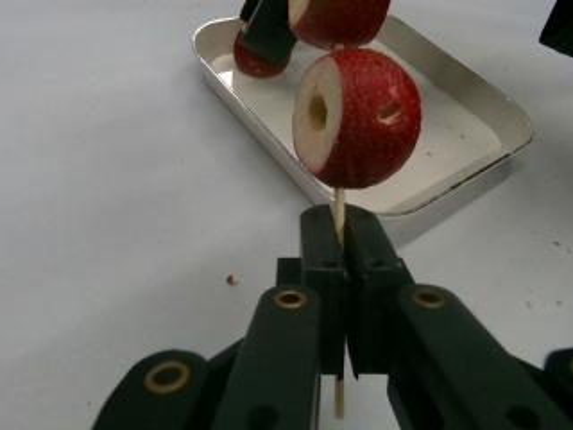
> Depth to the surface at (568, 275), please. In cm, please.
17.0 centimeters
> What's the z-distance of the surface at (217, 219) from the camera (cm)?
15.2 centimeters
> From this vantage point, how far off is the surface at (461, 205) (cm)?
18.4 centimeters
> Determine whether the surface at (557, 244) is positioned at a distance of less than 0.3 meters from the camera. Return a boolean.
true
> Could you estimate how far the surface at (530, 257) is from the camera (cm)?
17.3 centimeters
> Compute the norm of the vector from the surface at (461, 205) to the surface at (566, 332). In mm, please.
67 millimeters
